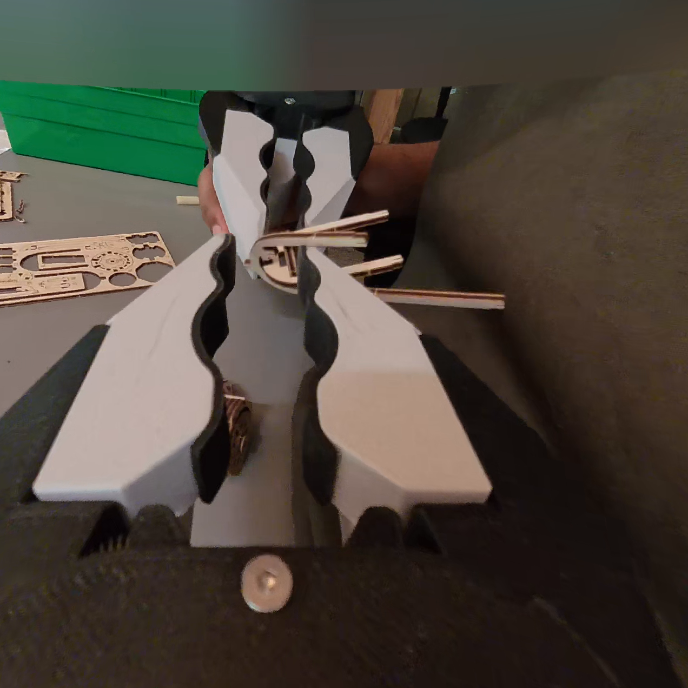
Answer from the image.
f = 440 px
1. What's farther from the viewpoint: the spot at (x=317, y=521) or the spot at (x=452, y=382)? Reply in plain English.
From the camera's viewpoint, the farther of the spot at (x=317, y=521) and the spot at (x=452, y=382) is the spot at (x=317, y=521).
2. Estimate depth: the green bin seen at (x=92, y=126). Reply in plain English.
In this image, the depth of the green bin seen at (x=92, y=126) is roughly 44.1 cm.
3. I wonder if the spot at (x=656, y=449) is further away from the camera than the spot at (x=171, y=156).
No
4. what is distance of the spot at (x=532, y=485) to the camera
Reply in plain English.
The distance between the lens and the spot at (x=532, y=485) is 7.4 cm.
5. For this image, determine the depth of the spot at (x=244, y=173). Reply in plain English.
The depth at the spot at (x=244, y=173) is 17.6 cm.
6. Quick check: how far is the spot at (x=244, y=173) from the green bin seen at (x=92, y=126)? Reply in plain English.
In the real scene, the spot at (x=244, y=173) and the green bin seen at (x=92, y=126) are separated by 40.7 cm, point to point.
